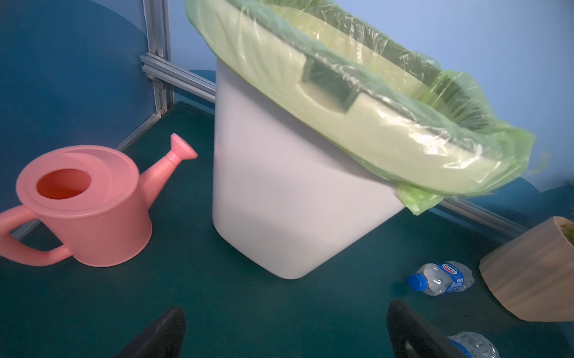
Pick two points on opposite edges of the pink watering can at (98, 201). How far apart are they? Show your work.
True span ≈ 14.3 cm
Opposite edges: (91, 145), (106, 266)
Apparent span = √((106 − 91)² + (266 − 145)²) = 122 px
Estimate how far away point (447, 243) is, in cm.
58.0
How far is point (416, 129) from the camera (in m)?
0.10
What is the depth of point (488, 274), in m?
0.51
